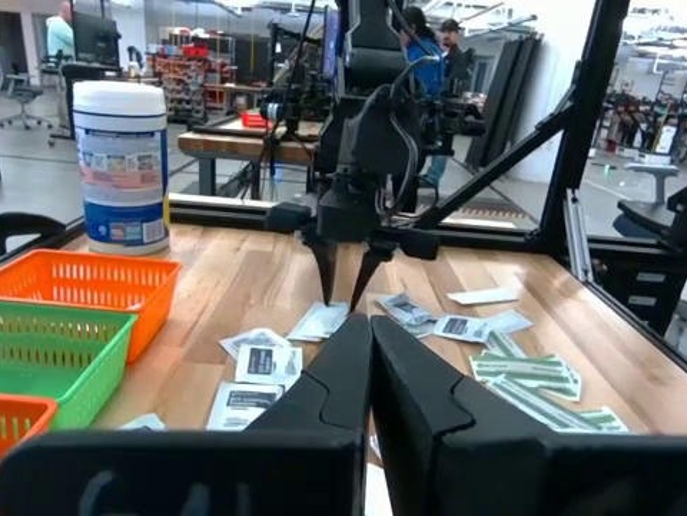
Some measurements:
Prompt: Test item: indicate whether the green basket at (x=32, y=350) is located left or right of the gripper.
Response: Left.

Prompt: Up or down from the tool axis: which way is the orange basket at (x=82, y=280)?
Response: Down.

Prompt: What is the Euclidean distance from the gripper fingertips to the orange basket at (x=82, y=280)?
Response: 44.8 cm.

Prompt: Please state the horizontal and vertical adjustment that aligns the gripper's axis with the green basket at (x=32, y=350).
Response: Left by 25.5 cm, down by 13.8 cm.

